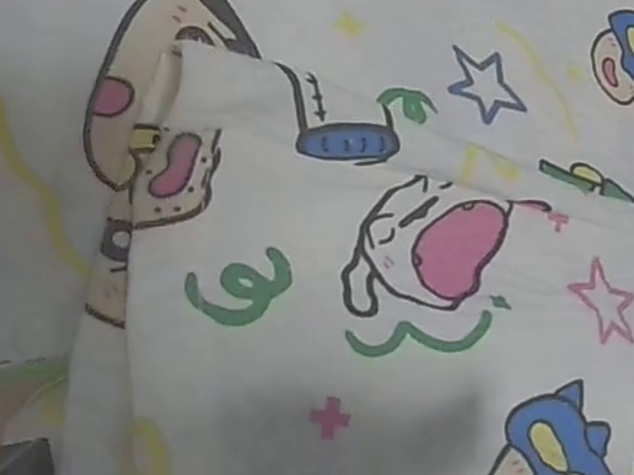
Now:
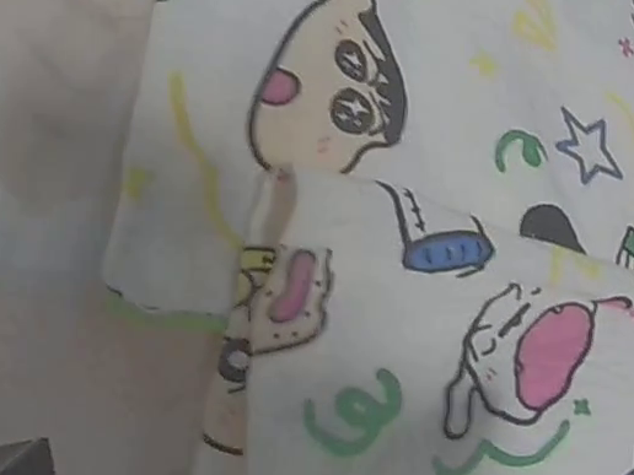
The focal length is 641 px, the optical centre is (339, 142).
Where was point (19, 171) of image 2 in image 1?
out of view
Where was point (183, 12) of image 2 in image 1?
out of view
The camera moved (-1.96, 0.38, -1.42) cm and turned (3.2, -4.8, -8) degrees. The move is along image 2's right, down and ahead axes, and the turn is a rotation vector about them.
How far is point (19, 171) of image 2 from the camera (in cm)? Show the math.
Match in image 1: out of view, so can't triangulate
Depth ≈ 11.5 cm
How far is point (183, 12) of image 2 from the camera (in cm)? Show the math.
Match in image 1: out of view, so can't triangulate
Depth ≈ 13.8 cm
